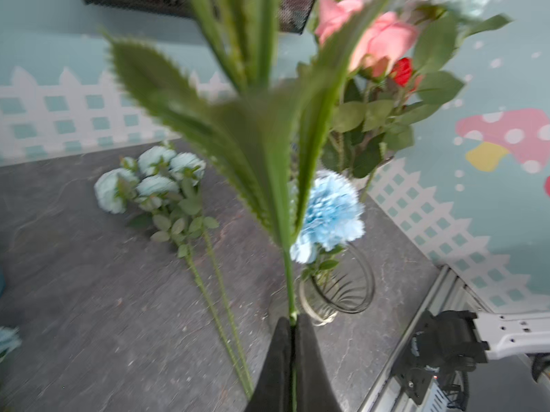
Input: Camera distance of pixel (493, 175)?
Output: Roughly 537mm
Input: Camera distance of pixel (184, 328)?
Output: Roughly 403mm
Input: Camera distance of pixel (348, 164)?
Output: Roughly 270mm
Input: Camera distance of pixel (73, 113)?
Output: Roughly 511mm
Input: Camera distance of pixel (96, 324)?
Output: Roughly 375mm
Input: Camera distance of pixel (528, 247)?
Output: Roughly 527mm
